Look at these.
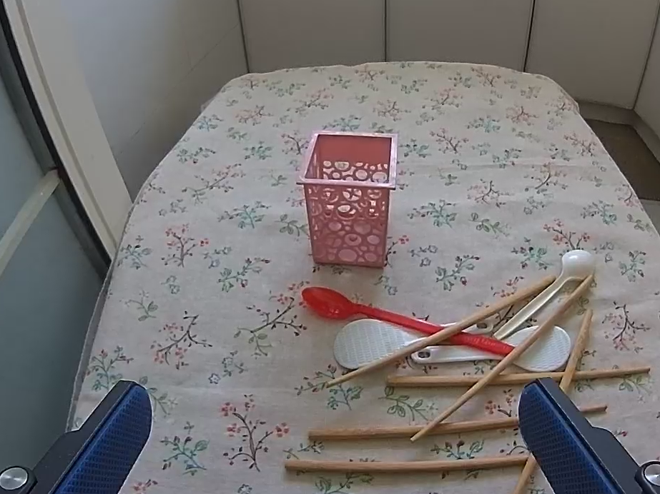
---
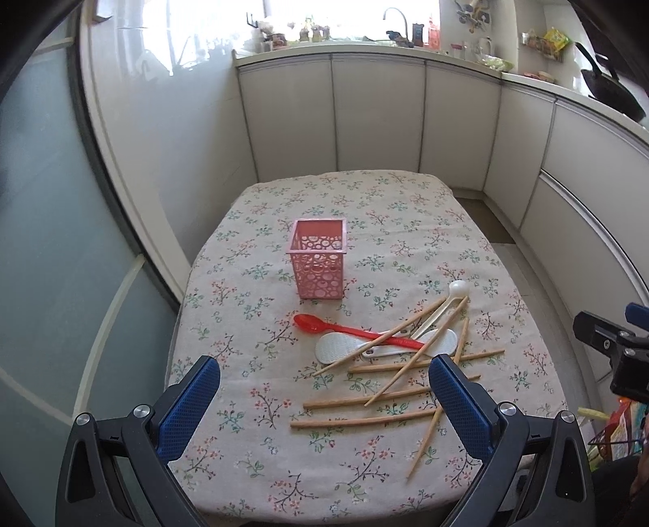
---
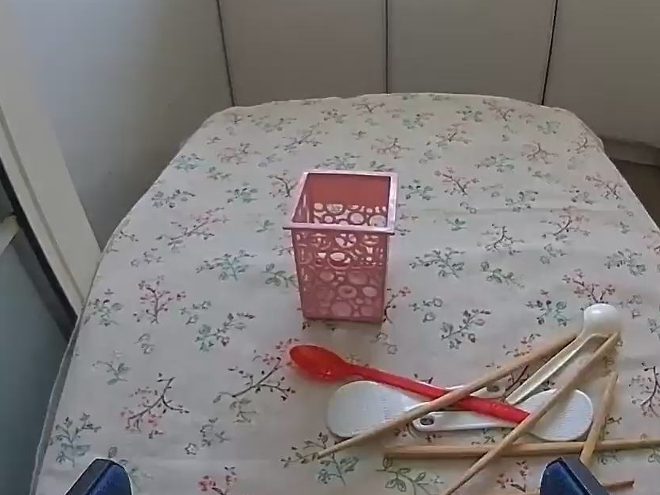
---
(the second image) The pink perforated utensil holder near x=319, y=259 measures 7 cm across.
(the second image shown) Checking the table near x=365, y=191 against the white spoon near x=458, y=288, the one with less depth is the white spoon.
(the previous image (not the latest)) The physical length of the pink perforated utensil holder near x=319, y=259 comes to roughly 12 cm.
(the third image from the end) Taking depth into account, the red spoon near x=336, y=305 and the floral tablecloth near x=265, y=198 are 18 cm apart.
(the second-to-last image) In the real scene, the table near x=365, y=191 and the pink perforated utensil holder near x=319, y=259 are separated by 38 cm, point to point.
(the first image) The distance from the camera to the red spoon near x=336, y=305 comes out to 38 cm.
